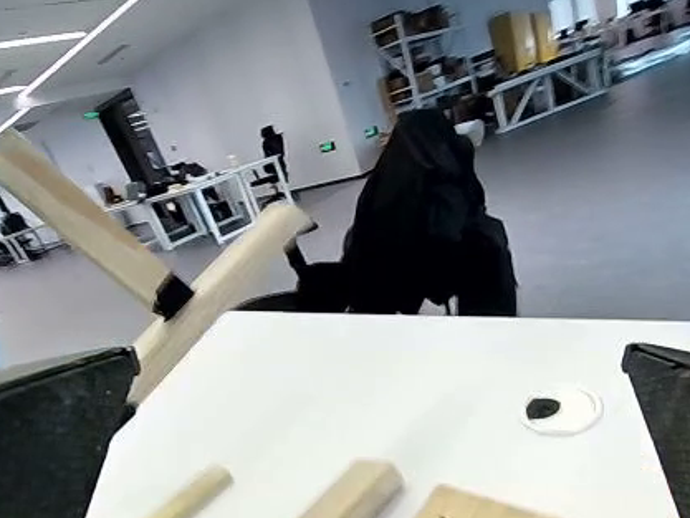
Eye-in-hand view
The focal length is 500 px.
The distance from the camera to pixel (x=176, y=293) is 0.30 meters.
Pixel (x=186, y=316) sits 0.31 meters from the camera.
From the camera's viewpoint, the closer of pixel (x=573, y=465) and pixel (x=488, y=442) is pixel (x=573, y=465).
Measured from the camera, pixel (x=677, y=406) is 0.07 meters away.
The distance between the camera and pixel (x=358, y=503) comes out to 0.30 meters.
